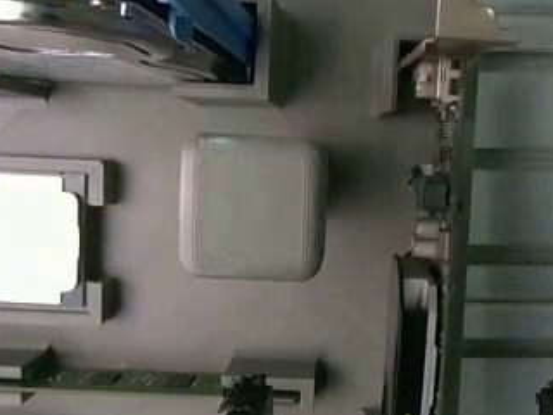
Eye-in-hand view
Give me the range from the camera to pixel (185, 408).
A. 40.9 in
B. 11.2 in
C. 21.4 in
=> B.
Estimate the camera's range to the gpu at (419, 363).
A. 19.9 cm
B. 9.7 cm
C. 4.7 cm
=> A.
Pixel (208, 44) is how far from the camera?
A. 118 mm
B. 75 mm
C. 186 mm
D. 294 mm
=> C.
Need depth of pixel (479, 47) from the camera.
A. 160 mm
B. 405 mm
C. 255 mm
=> A.
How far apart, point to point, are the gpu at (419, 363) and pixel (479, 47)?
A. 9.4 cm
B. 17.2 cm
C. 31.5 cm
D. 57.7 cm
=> A.
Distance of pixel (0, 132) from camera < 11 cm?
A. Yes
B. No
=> B.
